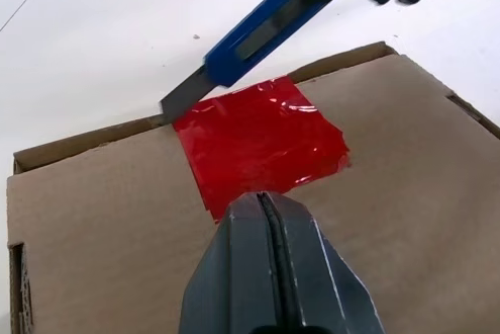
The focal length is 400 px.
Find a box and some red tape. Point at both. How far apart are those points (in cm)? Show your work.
Box: at (439, 213), depth ≈ 10.5 cm
Red tape: at (256, 139), depth ≈ 12.8 cm
Difference across the image ≈ 5.2 cm
Depth difference = 12.8 − 10.5 = 2.3 cm
Distance = √(difference across the image² + depth difference²) = √(5.2² + 2.3²) = 5.7 cm
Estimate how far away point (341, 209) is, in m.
0.108
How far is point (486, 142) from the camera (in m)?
0.119
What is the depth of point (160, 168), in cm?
12.2
